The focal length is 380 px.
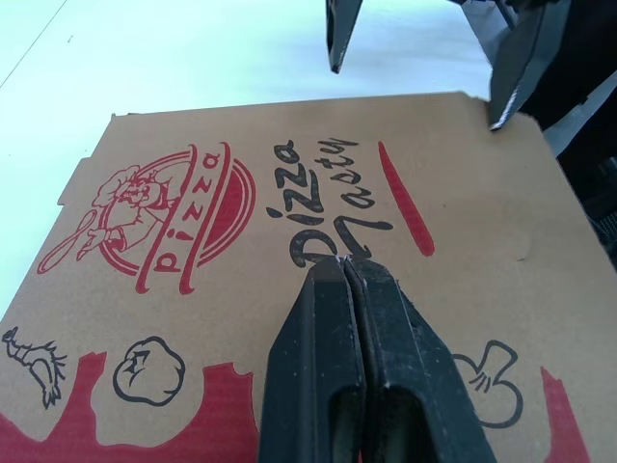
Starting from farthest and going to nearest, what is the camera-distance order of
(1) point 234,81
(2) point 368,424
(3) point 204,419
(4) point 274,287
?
(1) point 234,81 > (4) point 274,287 > (3) point 204,419 > (2) point 368,424

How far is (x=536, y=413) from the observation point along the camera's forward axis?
85 millimetres

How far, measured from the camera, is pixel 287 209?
134mm

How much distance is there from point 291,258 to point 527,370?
0.07 m

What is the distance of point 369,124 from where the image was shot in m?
0.15

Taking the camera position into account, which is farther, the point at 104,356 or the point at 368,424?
the point at 104,356

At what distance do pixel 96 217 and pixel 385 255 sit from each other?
11.3 centimetres

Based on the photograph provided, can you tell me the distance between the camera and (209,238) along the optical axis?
0.430ft

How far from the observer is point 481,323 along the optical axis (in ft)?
0.32

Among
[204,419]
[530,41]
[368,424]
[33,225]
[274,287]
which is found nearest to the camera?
[368,424]

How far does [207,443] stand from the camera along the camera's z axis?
90 mm

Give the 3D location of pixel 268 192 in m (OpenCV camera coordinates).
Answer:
(-0.016, -0.015, 0.140)

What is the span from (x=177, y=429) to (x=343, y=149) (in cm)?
10.7

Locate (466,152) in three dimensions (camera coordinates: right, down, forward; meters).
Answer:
(0.058, -0.029, 0.140)

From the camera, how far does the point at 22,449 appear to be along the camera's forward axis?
0.10m

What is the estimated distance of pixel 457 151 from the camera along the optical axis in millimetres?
141

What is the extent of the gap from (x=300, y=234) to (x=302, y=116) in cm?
6.2

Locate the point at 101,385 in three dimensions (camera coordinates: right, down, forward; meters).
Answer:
(-0.058, 0.043, 0.104)

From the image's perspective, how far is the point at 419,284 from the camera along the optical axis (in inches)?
4.27

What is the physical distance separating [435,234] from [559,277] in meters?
0.04

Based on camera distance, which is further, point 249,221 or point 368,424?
point 249,221

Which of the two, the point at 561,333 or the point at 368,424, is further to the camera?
the point at 561,333

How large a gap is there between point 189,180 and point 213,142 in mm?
23
